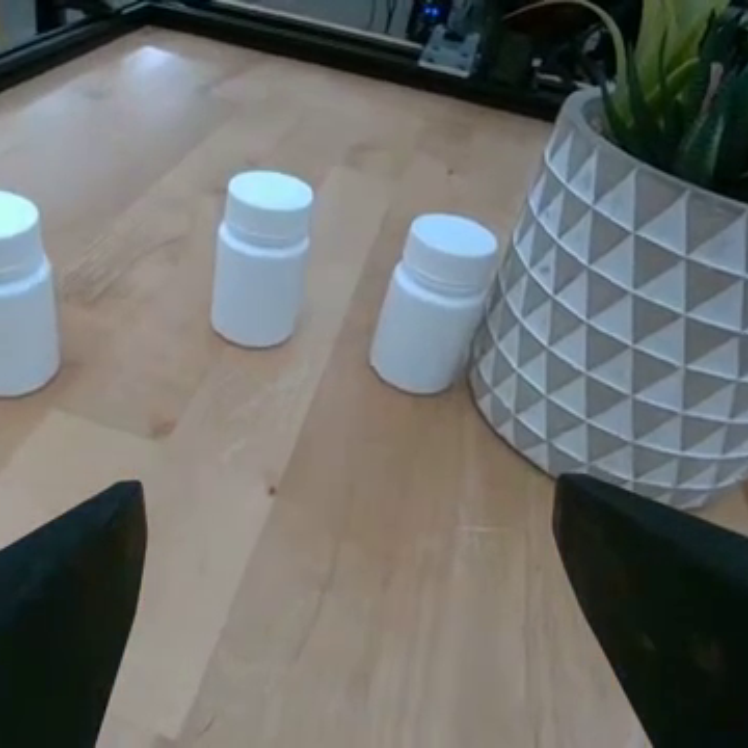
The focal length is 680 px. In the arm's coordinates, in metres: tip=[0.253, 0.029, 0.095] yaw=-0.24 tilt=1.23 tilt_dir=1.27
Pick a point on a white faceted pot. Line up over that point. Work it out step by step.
White faceted pot: at (686, 310)
Going straight down, the gripper lands: below the picture
Offset right in the picture ~ 0.121 m
Offset up in the picture ~ 0.106 m
Picture right, in the arm's axes = (cos(yaw), sin(yaw)) = (cos(-0.24), sin(-0.24)) = (0.971, -0.238)
Picture up, in the arm's axes = (-sin(yaw), cos(yaw)) = (0.238, 0.971)
Move = offset right * picture right + offset up * picture up = 0.121 * (0.971, -0.238) + 0.106 * (0.238, 0.971) = (0.143, 0.074) m
New position = tip + move = (0.253, 0.029) + (0.143, 0.074) = (0.396, 0.103) m
Distance to move = sqrt(0.143**2 + 0.074**2) = 0.161 m
Lined up before the move (within 0.02 m)? 0.161 >= 0.02, so no
